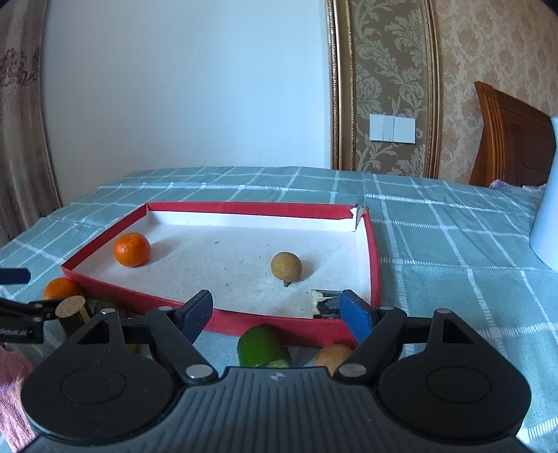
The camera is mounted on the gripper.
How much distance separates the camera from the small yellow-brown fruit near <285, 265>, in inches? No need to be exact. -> I'd say 9 in.
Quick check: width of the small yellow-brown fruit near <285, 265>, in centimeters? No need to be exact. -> I'd say 3 cm.
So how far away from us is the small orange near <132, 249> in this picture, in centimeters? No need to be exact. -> It's 26 cm away.
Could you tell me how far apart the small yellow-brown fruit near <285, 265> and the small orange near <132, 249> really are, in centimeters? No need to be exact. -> roughly 17 cm
